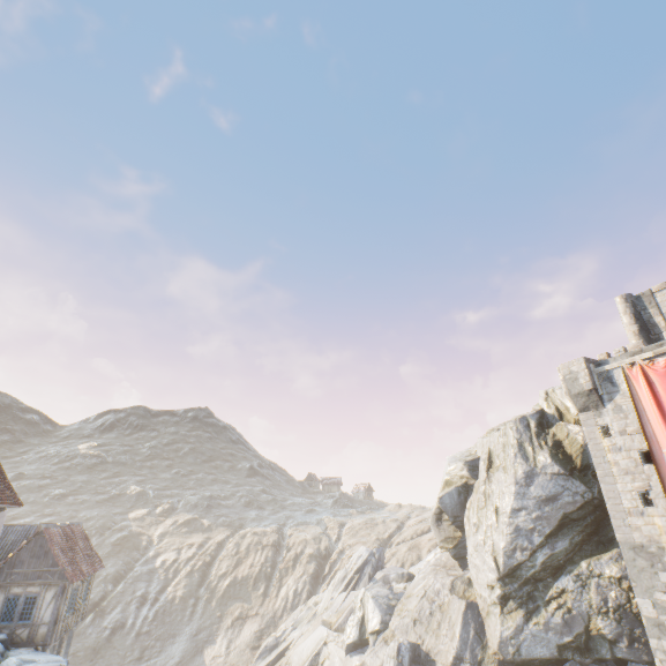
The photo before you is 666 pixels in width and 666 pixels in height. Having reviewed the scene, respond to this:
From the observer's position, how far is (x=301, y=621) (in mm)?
40548

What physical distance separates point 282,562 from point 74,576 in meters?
37.3

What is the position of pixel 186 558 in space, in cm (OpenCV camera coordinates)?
(-2196, 3367, 5449)

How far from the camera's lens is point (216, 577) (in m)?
50.2

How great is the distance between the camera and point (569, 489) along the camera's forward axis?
22.4 metres

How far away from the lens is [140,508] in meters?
71.1

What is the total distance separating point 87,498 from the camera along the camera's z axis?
7109cm

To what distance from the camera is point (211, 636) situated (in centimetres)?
4097

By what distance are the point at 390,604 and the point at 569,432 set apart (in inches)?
863

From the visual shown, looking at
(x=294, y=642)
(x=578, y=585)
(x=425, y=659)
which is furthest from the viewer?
(x=294, y=642)

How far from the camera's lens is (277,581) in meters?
49.7

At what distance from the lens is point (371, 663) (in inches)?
1112

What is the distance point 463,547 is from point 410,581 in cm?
773

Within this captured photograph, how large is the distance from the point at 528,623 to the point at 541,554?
389 cm

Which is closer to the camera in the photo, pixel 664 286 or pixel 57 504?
pixel 664 286

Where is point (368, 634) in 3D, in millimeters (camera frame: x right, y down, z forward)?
(2911, 24997, 30602)

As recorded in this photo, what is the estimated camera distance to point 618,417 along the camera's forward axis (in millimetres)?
19934

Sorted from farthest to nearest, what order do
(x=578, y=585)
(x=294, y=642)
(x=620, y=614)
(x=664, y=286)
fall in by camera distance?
(x=294, y=642) > (x=664, y=286) > (x=578, y=585) > (x=620, y=614)

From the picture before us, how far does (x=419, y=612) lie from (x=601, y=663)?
1300 centimetres

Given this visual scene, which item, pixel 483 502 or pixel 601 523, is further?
pixel 483 502

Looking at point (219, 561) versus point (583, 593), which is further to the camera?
point (219, 561)

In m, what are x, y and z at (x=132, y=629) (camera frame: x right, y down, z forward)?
(-22.44, 33.11, 40.51)

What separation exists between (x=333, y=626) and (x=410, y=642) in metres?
11.8
